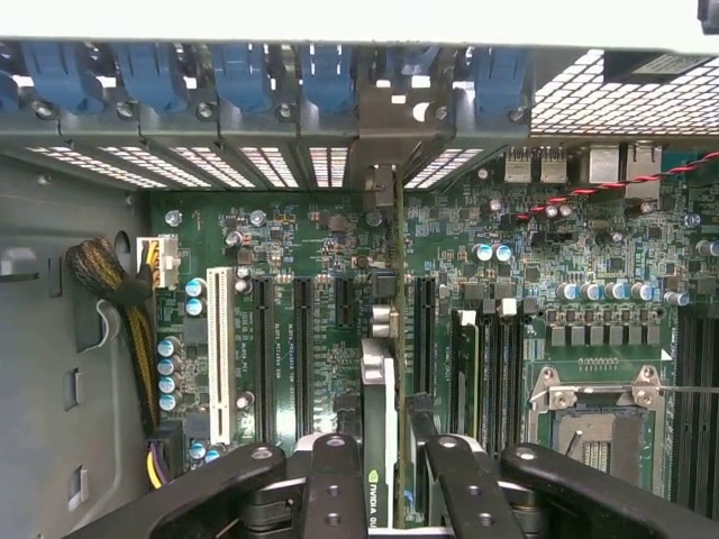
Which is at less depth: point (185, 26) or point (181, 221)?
Point (185, 26) is nearer.
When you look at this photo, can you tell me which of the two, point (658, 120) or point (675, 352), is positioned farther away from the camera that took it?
Point (675, 352) is further.
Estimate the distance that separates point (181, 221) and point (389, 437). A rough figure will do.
About 15 centimetres apart.
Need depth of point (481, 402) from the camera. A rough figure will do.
23 centimetres from the camera.
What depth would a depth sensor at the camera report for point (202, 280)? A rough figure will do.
Roughly 22 centimetres from the viewpoint.
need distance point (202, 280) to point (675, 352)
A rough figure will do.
My estimate is 25 centimetres.
